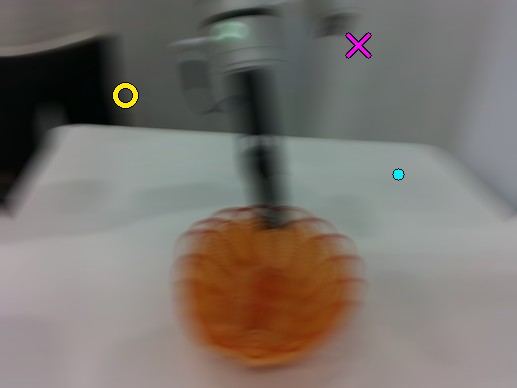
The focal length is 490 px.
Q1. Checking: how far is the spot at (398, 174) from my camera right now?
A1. 75.0 centimetres

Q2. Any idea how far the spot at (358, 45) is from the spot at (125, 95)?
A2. 83.1 centimetres

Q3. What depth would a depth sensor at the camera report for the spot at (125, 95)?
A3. 170.8 centimetres

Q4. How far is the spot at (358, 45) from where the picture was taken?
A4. 132.2 centimetres

